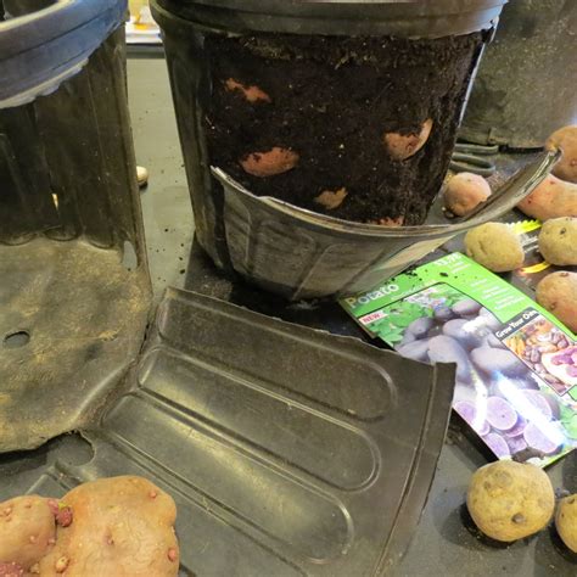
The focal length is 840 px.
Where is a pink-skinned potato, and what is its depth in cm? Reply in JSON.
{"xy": [269, 162], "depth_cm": 62.7}
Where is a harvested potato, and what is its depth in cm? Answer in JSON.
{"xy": [510, 499], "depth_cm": 58.3}
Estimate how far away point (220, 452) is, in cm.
61.9
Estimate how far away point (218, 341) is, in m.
0.672
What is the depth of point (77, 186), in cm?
75.3
